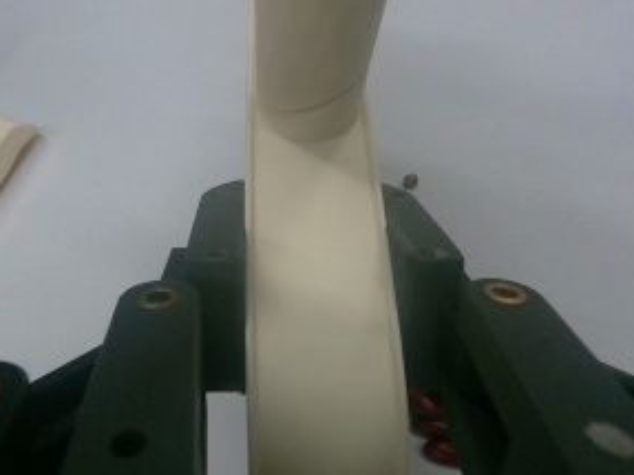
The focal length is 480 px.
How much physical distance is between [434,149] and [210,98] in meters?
0.110

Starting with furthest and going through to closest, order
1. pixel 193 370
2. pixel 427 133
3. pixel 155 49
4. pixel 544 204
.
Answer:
pixel 155 49 > pixel 427 133 > pixel 544 204 > pixel 193 370

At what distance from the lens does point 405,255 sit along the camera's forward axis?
3.22 inches

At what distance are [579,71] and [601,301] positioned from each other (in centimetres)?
9.8

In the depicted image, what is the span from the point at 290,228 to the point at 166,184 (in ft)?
0.468

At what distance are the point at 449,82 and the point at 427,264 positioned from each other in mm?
155

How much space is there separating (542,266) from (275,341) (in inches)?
4.86

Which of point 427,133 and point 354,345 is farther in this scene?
point 427,133

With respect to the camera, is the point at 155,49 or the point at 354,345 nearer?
the point at 354,345

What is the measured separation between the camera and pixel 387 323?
0.080 metres

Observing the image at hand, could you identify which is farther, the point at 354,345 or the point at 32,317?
the point at 32,317

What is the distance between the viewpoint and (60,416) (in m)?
0.063

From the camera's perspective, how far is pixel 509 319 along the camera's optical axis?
7.0cm

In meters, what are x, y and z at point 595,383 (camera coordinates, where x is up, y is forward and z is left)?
(-0.017, 0.059, -0.032)

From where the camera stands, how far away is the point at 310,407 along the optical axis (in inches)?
2.91

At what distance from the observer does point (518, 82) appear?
0.675 feet

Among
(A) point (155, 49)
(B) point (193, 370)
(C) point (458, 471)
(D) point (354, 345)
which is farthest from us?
(A) point (155, 49)

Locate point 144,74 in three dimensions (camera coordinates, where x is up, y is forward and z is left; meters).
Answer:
(0.088, 0.249, 0.093)

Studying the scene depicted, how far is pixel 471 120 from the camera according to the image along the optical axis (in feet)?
0.659

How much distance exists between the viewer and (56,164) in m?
0.230

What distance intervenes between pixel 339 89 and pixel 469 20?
17.3 cm

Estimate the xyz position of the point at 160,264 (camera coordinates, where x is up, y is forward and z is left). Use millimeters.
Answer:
(-11, 194, 65)

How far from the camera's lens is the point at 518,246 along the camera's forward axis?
17.4cm
